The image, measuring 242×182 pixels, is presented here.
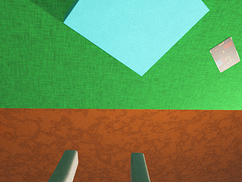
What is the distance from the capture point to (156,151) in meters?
2.275

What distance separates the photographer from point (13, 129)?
1.731m

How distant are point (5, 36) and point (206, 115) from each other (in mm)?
1965

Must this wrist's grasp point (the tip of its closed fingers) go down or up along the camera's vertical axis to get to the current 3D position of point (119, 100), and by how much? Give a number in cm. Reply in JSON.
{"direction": "up", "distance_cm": 2.6}

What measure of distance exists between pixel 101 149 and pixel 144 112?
62.4 cm

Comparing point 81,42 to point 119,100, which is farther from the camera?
point 119,100

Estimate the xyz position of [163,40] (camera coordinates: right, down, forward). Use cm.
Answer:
(8.5, -10.1, 41.0)

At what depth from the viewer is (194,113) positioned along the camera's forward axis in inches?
77.51

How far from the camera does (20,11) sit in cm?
37.1

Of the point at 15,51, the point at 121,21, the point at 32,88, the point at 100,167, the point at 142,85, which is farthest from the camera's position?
the point at 100,167

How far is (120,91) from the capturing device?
525 mm

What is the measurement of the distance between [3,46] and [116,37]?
0.224m

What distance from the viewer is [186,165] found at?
2578mm

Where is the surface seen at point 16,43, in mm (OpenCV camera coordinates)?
(-207, -93, 407)

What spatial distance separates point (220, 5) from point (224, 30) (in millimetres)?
62

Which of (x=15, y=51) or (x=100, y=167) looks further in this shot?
(x=100, y=167)

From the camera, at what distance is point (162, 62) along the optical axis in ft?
1.605

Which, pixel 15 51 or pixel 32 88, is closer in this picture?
pixel 15 51

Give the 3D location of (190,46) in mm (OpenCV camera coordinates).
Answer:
(158, -103, 472)

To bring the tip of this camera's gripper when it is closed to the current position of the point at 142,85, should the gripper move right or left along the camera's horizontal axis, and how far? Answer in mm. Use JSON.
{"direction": "right", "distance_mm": 68}

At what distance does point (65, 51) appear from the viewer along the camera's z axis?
0.434m

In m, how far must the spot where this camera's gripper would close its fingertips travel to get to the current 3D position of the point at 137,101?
0.406

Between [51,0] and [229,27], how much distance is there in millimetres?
375

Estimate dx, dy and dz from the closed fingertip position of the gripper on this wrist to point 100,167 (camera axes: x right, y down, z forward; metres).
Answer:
(-0.222, 0.800, 2.148)

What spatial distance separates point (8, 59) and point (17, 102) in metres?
0.120

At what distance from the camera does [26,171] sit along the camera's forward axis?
2.144 meters

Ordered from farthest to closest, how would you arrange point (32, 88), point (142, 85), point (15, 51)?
point (142, 85) → point (32, 88) → point (15, 51)
